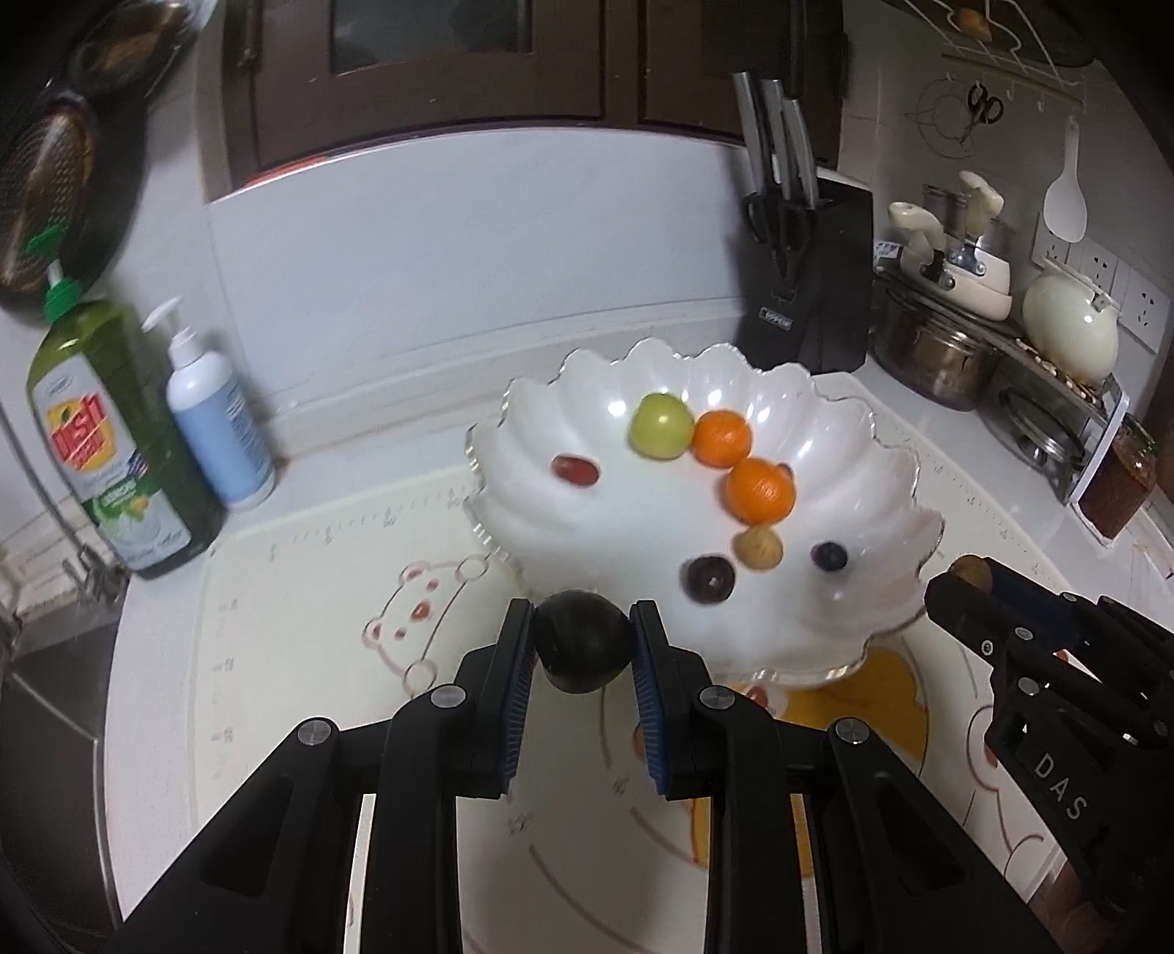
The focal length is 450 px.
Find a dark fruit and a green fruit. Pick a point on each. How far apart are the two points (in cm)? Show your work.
Dark fruit: at (585, 641), depth ≈ 10.7 cm
Green fruit: at (662, 422), depth ≈ 31.1 cm
Difference across the image ≈ 10.5 cm
Depth difference = 31.1 - 10.7 = 20.4 cm
Distance = √(difference across the image² + depth difference²) = √(10.5² + 20.4²) = 22.9 cm
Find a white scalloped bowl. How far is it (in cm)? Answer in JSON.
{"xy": [797, 624], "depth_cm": 22.7}
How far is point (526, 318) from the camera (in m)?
0.401
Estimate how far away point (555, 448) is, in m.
0.317
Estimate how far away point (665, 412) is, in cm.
31.0
